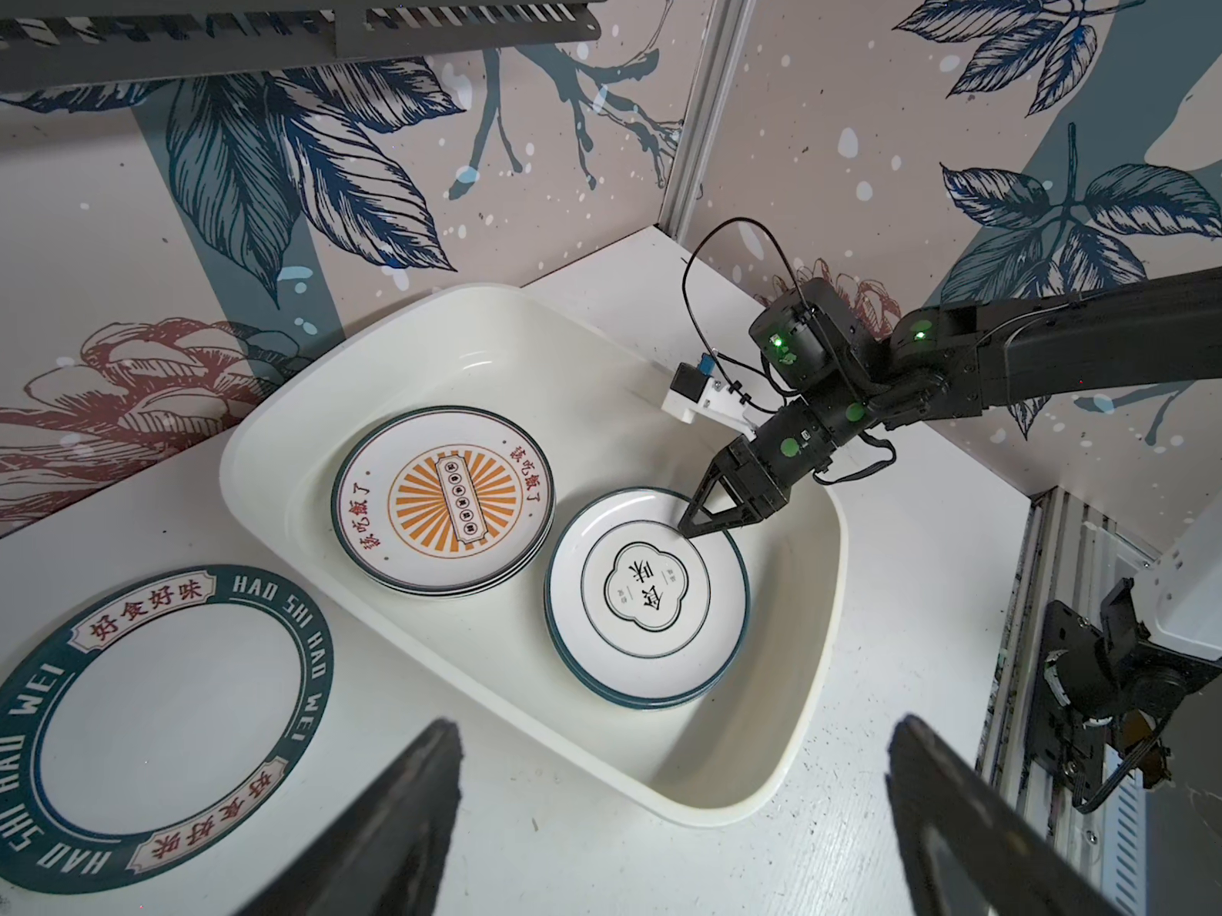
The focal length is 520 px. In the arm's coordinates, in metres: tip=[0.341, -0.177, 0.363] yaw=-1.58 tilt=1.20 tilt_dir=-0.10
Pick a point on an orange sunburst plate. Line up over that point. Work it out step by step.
Orange sunburst plate: at (446, 509)
Going straight down, the gripper lands at: (540, 884)
Error right in the picture: about -0.124 m
Error up in the picture: about 0.245 m
Picture right, in the arm's axes = (cos(yaw), sin(yaw)) = (cos(-1.58), sin(-1.58)) = (-0.009, -1.000)
Picture up, in the arm's axes = (-sin(yaw), cos(yaw)) = (1.000, -0.009)
Move = error right * picture right + error up * picture up = -0.124 * (-0.009, -1.000) + 0.245 * (1.000, -0.009) = (0.246, 0.122) m
Goal = tip + move = (0.341, -0.177) + (0.246, 0.122) = (0.587, -0.055) m
Distance to move = sqrt(0.246^2 + 0.122^2) = 0.275 m
Lined up to begin with (within 0.02 m)? 0.275 >= 0.02, so no
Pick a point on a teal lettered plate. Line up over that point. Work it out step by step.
Teal lettered plate: at (153, 713)
Going straight down, the gripper lands at: (540, 884)
Error right in the picture: about -0.264 m
Error up in the picture: about 0.081 m
Picture right, in the arm's axes = (cos(yaw), sin(yaw)) = (cos(-1.58), sin(-1.58)) = (-0.009, -1.000)
Picture up, in the arm's axes = (-sin(yaw), cos(yaw)) = (1.000, -0.009)
Move = error right * picture right + error up * picture up = -0.264 * (-0.009, -1.000) + 0.081 * (1.000, -0.009) = (0.083, 0.263) m
Goal = tip + move = (0.341, -0.177) + (0.083, 0.263) = (0.424, 0.086) m
Distance to move = sqrt(0.083^2 + 0.263^2) = 0.276 m
Lined up to begin with (within 0.02 m)? 0.276 >= 0.02, so no
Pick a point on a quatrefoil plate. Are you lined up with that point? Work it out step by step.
Quatrefoil plate: at (646, 587)
Going straight down, the gripper lands at: (540, 884)
Error right in the picture: about 0.063 m
Error up in the picture: about 0.202 m
Picture right, in the arm's axes = (cos(yaw), sin(yaw)) = (cos(-1.58), sin(-1.58)) = (-0.009, -1.000)
Picture up, in the arm's axes = (-sin(yaw), cos(yaw)) = (1.000, -0.009)
Move = error right * picture right + error up * picture up = 0.063 * (-0.009, -1.000) + 0.202 * (1.000, -0.009) = (0.201, -0.065) m
Goal = tip + move = (0.341, -0.177) + (0.201, -0.065) = (0.542, -0.242) m
Distance to move = sqrt(0.201^2 + (-0.065)^2) = 0.211 m
Lined up (within 0.02 m)? 0.211 >= 0.02, so no
